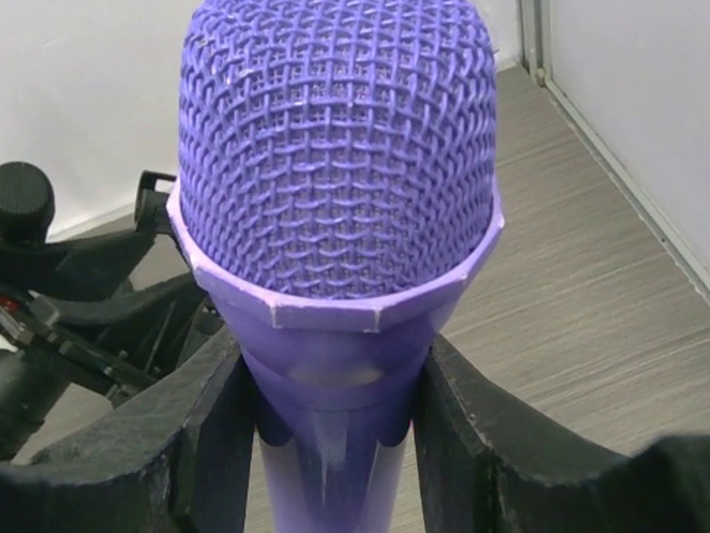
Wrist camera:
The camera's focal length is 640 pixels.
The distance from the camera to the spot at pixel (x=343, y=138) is 7.5 centimeters.
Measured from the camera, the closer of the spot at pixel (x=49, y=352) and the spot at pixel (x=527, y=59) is the spot at pixel (x=49, y=352).
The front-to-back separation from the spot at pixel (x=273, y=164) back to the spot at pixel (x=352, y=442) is 4.0 centimeters.
